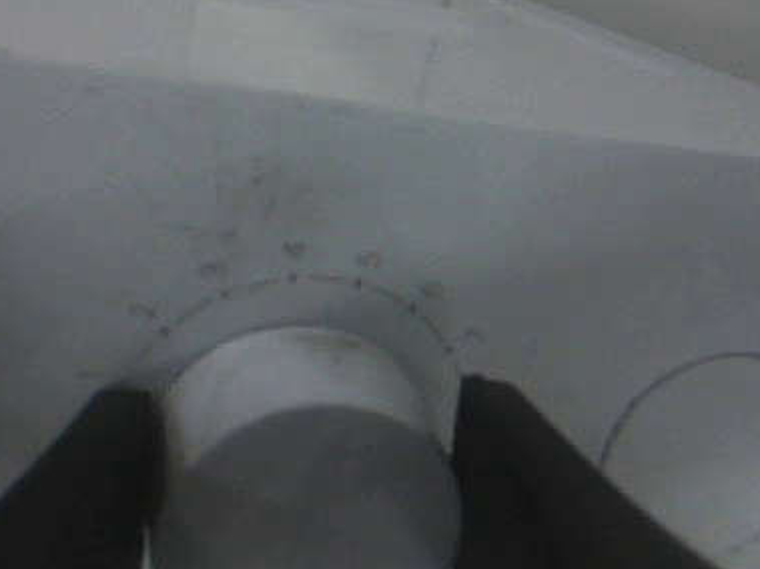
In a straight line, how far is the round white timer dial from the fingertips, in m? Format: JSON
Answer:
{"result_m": 0.011}
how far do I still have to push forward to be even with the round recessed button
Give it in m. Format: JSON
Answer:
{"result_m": 0.018}
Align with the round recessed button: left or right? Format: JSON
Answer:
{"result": "right"}
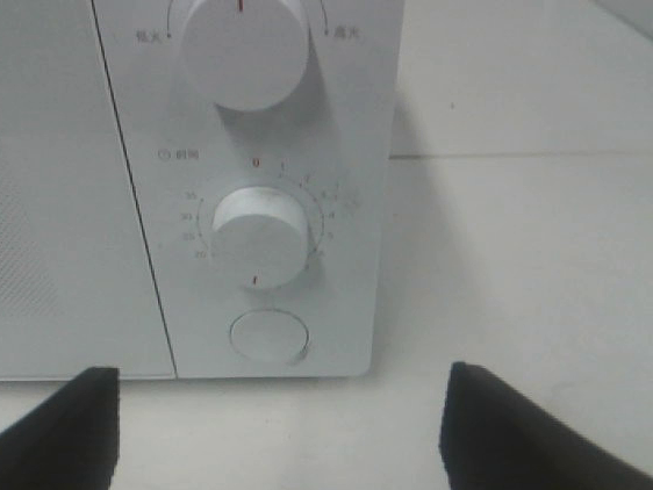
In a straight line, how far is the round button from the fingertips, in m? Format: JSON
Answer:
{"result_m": 0.139}
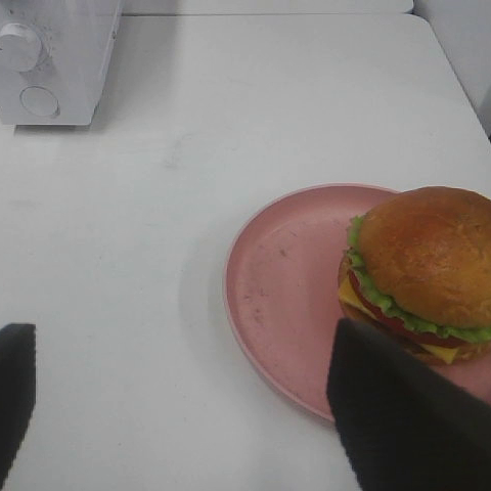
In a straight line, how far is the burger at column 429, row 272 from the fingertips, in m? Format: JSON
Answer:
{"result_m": 0.236}
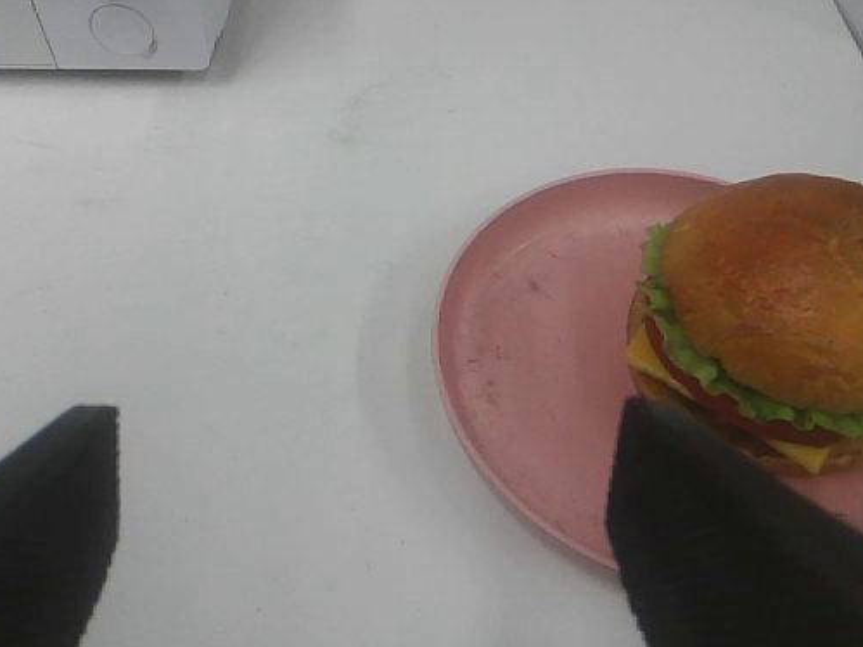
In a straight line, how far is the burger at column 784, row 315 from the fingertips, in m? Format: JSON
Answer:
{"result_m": 0.236}
